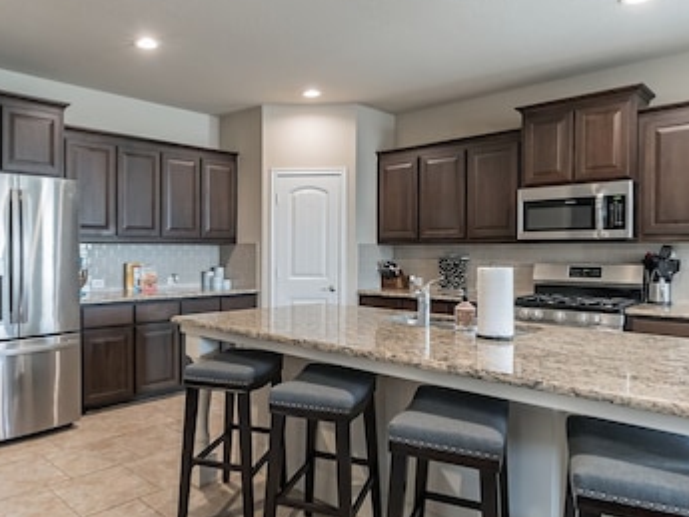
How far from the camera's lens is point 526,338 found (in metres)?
2.42

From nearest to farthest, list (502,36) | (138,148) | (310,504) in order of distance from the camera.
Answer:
(310,504) < (502,36) < (138,148)

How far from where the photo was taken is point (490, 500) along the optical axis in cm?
175

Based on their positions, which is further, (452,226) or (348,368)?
(452,226)

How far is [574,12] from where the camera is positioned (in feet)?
11.5

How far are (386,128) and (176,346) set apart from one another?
120 inches

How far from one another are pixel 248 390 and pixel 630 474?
1.41m

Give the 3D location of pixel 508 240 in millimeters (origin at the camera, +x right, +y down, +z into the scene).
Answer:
(1284, -159, 4926)

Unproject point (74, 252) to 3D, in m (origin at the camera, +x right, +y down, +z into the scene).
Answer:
(-1.91, -0.04, 3.60)

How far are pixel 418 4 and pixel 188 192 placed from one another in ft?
8.95

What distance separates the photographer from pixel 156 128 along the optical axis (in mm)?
5168

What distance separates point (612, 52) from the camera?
4300 millimetres

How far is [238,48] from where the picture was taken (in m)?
3.72

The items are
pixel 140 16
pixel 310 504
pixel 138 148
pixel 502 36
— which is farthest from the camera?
pixel 138 148

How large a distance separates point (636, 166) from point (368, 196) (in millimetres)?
2161

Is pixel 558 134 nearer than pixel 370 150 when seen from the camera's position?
Yes

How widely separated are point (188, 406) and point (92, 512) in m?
0.72

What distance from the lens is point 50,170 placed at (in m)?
3.52

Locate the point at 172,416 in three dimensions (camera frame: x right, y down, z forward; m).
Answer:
(-1.32, 1.21, 4.07)

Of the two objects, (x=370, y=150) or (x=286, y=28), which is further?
(x=370, y=150)

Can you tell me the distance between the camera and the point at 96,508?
2.57 meters

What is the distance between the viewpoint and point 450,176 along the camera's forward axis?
5.19 m

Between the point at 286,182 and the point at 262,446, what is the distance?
9.55 ft
